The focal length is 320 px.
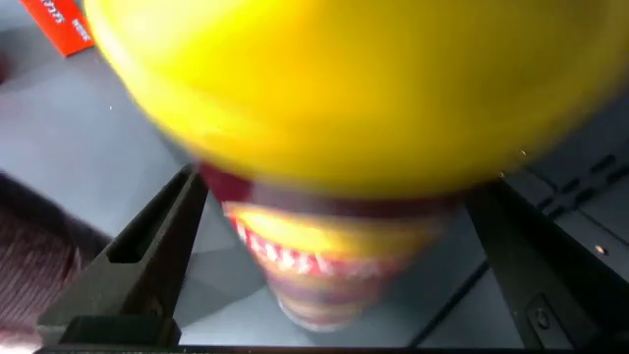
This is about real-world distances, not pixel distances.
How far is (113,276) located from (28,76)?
0.420 m

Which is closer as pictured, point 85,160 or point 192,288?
point 192,288

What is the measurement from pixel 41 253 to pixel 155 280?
2.37 inches

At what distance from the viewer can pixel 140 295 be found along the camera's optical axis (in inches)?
2.96

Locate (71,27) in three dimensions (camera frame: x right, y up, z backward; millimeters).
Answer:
(-250, 156, -336)

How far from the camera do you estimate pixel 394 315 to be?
227 millimetres

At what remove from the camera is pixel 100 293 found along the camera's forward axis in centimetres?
7.2

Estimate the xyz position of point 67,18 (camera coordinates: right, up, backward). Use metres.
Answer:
(-0.248, 0.161, -0.328)

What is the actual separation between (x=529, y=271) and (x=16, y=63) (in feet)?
1.709

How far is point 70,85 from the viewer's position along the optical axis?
353 millimetres

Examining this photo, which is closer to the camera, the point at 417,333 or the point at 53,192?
the point at 417,333

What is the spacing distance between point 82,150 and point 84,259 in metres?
0.218

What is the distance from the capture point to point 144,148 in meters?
0.299

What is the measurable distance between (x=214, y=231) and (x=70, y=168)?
0.159 metres

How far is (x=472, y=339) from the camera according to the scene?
220 mm

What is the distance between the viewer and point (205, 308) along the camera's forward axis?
22.5 centimetres

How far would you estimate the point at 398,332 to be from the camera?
0.222 metres

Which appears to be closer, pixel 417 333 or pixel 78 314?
pixel 78 314

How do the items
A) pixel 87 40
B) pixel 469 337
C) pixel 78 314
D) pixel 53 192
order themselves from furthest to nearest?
pixel 87 40, pixel 53 192, pixel 469 337, pixel 78 314

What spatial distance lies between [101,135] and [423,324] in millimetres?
328

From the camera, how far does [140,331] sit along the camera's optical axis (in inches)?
2.56

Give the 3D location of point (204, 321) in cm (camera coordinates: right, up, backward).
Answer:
(-7.3, -10.1, -22.2)

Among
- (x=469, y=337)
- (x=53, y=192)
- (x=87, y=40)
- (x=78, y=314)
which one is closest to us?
(x=78, y=314)
